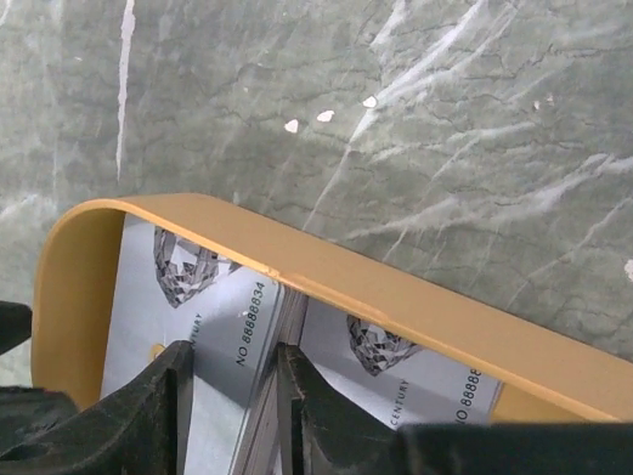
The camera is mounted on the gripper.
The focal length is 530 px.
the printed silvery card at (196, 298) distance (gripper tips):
0.020 metres.
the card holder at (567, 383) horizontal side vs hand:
Right.
